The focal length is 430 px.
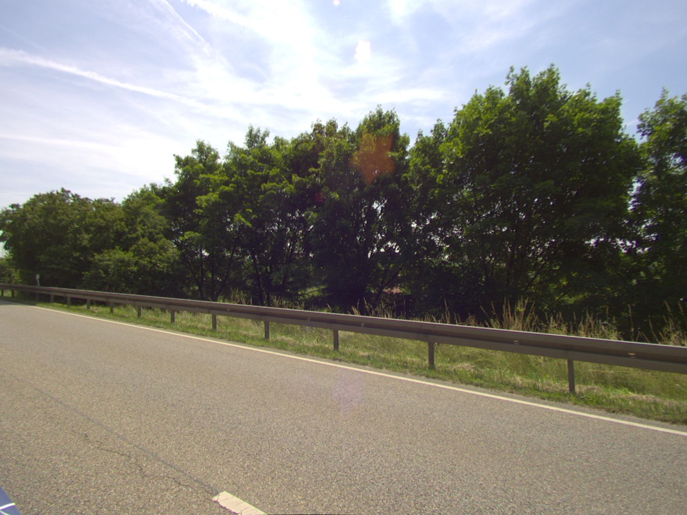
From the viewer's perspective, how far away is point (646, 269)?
1497 cm

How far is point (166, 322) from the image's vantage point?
12939 millimetres

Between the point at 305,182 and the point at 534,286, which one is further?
the point at 534,286

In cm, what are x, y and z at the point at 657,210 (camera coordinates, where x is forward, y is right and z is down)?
(1428, 984, -145)

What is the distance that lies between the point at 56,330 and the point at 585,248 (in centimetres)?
1649

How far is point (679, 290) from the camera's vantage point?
12855mm

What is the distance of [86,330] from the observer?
10.4 metres

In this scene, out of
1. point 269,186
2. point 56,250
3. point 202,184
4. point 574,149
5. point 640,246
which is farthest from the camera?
point 202,184

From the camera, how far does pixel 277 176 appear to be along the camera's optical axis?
21853 mm

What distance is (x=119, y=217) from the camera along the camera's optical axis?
21.6 m

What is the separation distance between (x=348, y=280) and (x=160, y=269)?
948 cm

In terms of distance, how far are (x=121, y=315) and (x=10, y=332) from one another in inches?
229

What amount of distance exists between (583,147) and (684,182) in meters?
3.01

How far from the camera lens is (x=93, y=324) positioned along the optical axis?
38.1ft

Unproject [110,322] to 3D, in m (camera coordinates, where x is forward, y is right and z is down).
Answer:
(12.61, -7.12, 1.93)

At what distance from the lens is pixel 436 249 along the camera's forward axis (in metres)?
22.4

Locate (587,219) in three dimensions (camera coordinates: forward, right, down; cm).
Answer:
(1277, 691, -106)

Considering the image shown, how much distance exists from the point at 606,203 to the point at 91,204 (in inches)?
982

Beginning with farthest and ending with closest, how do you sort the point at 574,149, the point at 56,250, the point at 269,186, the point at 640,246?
1. the point at 269,186
2. the point at 56,250
3. the point at 640,246
4. the point at 574,149

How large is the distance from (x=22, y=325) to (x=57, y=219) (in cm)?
1063

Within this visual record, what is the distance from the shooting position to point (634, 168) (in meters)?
15.7

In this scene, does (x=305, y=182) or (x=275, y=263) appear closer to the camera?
(x=305, y=182)

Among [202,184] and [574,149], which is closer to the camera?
[574,149]
